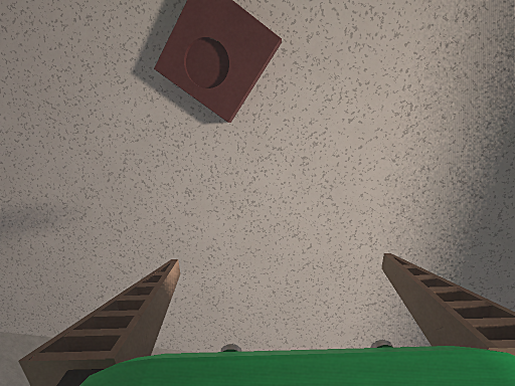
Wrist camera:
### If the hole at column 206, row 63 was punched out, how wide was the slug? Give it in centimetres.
3.7 cm.

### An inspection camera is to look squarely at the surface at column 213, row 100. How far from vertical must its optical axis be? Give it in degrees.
0°.

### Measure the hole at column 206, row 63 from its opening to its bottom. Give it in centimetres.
0.4 cm.

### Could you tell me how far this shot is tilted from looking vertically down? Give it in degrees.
18°.

